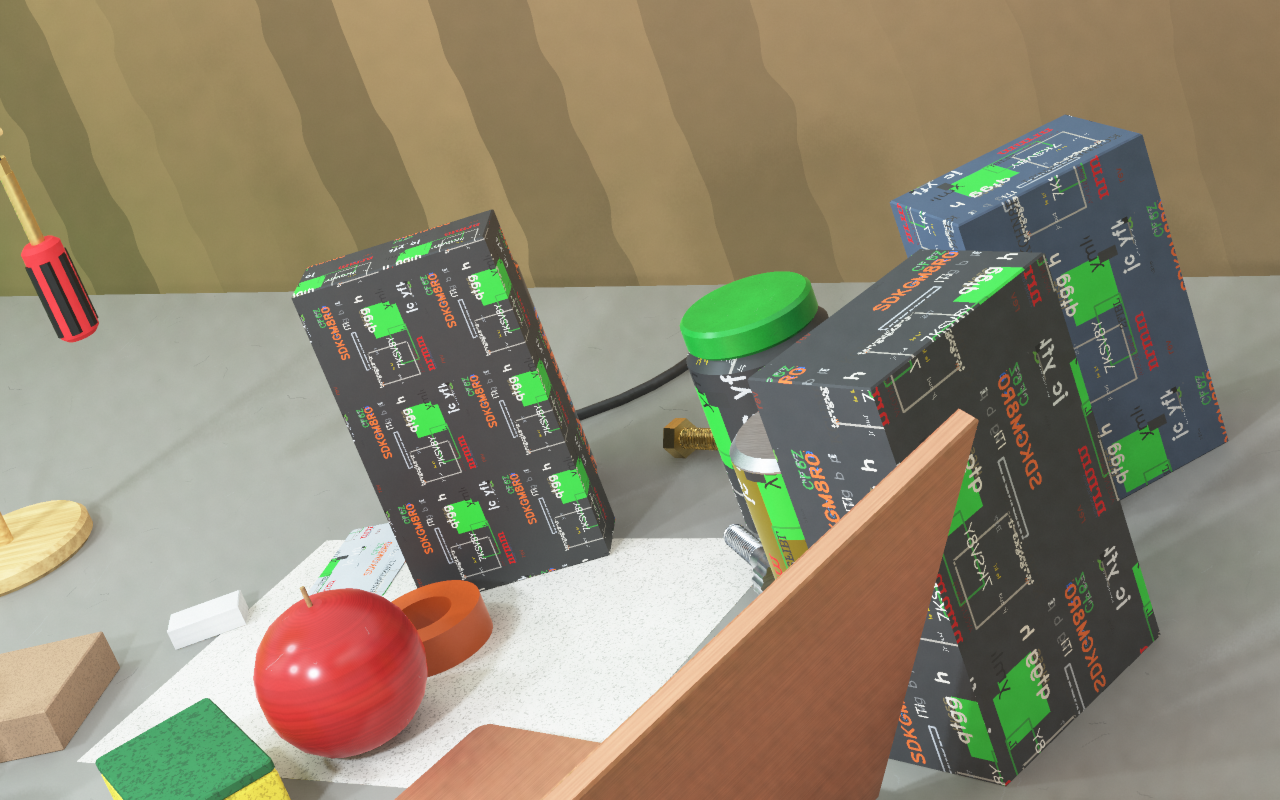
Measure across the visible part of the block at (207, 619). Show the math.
True size ≈ 4.5 cm
Edges: (168, 634), (247, 605)
Apparent size = √((247 − 168)² + (634 − 605)²) = 84 px
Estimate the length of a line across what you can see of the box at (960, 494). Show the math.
True size ≈ 19.3 cm
Edges: (882, 277), (1049, 742)
Apparent size = √((1049 − 882)² + (742 − 277)²) = 494 px
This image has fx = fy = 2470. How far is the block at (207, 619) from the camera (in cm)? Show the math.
Depth = focal length × true size ÷ apparent size = 2470 × 4.5 ÷ 84 = 132.3 cm
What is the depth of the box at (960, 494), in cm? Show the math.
Depth = focal length × true size ÷ apparent size = 2470 × 19.3 ÷ 494 = 96.5 cm
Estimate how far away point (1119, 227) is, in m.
1.085
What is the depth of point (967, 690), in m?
0.934
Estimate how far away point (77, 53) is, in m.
2.048
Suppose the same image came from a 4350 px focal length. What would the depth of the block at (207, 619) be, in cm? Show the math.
Depth = focal length × true size ÷ apparent size = 4350 × 4.5 ÷ 84 = 233.0 cm
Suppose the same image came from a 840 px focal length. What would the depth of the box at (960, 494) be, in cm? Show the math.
Depth = focal length × true size ÷ apparent size = 840 × 19.3 ÷ 494 = 32.8 cm
